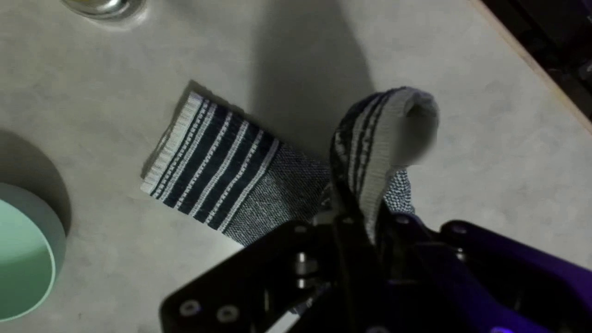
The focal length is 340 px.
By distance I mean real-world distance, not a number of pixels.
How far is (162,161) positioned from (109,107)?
81 mm

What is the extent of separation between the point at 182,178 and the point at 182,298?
1.045ft

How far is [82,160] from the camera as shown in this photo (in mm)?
388

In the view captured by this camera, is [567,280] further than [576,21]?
No

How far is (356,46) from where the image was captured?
1.230 ft

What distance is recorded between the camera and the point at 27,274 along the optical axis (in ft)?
1.296

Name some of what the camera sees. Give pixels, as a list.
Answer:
- small jar (106, 7)

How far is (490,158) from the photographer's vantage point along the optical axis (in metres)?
0.434

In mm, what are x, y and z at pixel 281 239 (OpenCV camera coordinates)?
(-5, 24, 113)

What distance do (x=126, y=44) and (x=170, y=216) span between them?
0.201 metres

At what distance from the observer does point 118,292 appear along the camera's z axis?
0.446 meters

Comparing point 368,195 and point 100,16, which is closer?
point 368,195

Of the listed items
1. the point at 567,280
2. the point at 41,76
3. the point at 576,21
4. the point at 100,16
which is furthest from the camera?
the point at 576,21

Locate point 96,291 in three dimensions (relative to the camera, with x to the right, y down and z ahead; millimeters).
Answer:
(-261, 161, 444)

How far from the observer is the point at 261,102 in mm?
386

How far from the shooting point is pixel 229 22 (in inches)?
14.02

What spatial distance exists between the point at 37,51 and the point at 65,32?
36 millimetres

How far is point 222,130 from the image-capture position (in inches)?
14.91
